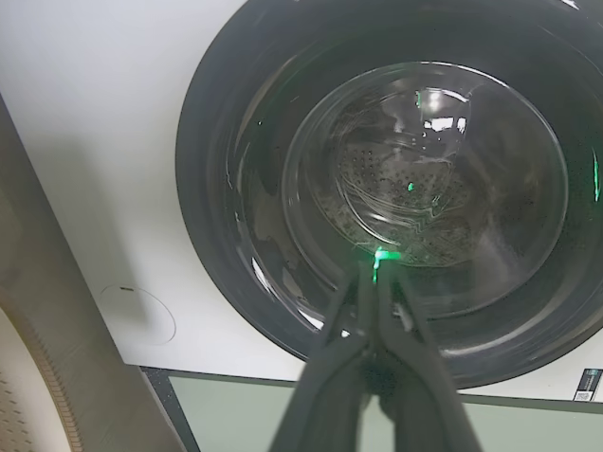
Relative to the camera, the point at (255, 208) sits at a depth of forty-nine centimetres.
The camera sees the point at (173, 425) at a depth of ninety-three centimetres.
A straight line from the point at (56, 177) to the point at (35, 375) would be twenty-four centimetres long.
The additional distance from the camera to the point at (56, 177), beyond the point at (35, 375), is twelve centimetres.
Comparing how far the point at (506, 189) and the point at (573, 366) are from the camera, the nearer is the point at (506, 189).
